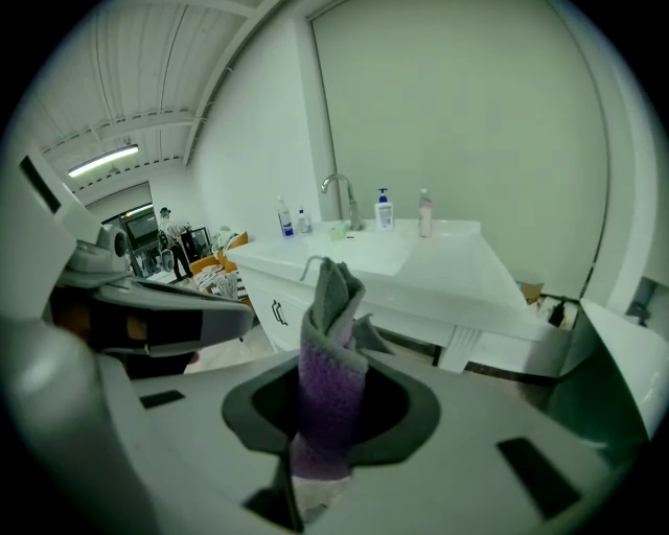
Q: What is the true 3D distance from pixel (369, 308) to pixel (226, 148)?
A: 2.06 m
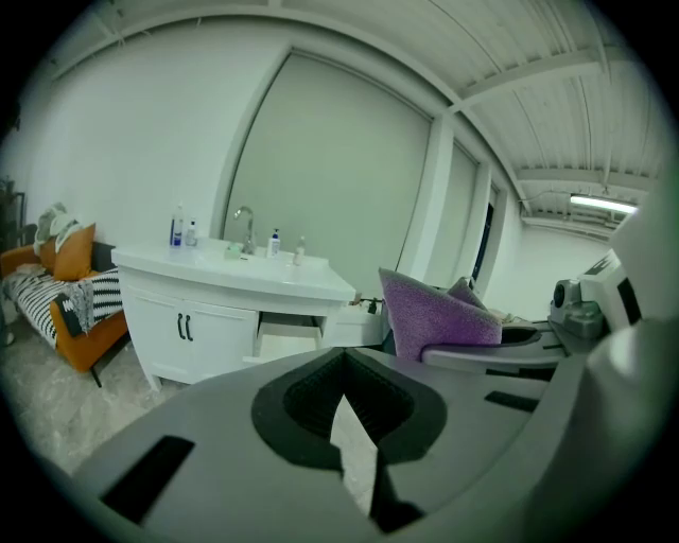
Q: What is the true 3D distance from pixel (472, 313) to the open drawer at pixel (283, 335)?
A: 0.69 m
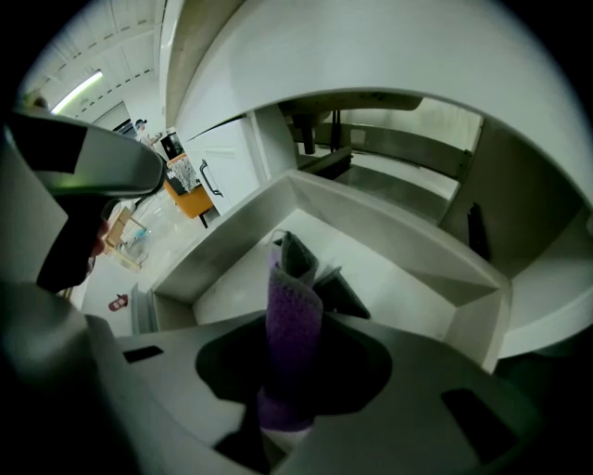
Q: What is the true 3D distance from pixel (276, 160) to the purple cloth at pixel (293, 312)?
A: 0.17 m
